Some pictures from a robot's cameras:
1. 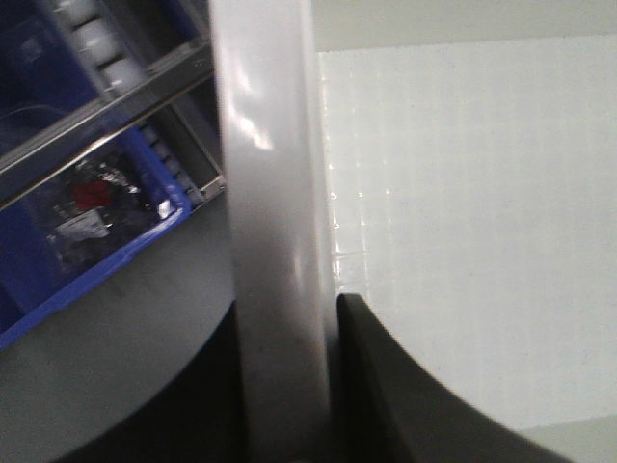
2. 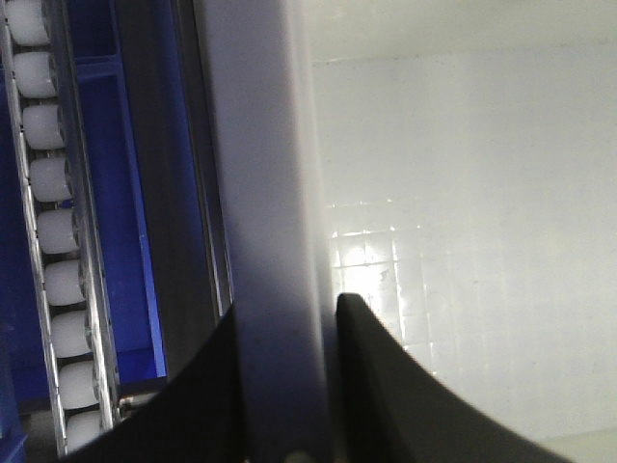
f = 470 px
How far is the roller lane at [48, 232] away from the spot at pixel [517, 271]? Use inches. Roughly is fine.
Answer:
12 in
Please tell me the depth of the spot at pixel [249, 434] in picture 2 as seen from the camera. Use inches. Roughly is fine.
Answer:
3 in
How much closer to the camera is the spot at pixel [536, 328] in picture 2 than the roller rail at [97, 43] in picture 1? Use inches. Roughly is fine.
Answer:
2 in
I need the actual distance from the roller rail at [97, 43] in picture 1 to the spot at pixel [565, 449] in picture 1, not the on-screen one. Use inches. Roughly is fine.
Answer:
17 in
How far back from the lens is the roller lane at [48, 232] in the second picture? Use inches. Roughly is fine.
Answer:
12 in
